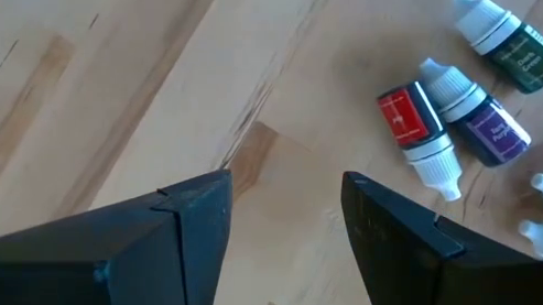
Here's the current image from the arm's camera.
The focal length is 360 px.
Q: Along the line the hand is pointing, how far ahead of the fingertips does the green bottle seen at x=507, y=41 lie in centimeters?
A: Roughly 4.4 cm ahead of the tips.
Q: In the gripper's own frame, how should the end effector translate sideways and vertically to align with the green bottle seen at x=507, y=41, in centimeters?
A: It's 8.5 cm right and 3.7 cm up.
